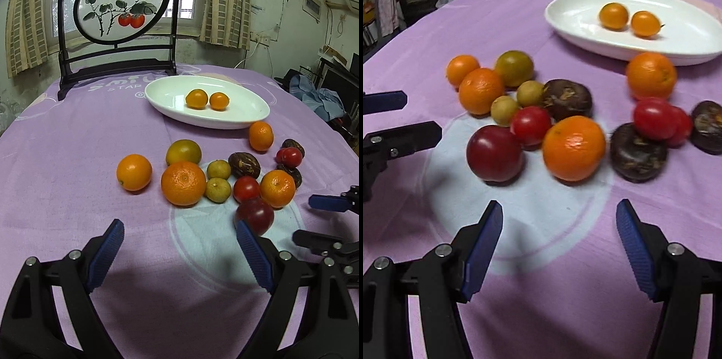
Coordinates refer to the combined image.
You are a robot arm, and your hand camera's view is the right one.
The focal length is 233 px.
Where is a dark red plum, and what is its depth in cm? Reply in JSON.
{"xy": [494, 153], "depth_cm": 14.1}
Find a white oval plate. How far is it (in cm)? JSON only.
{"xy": [696, 38], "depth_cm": 26.0}
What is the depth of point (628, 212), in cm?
10.3
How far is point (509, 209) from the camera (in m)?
0.15
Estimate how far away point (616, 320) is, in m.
0.10
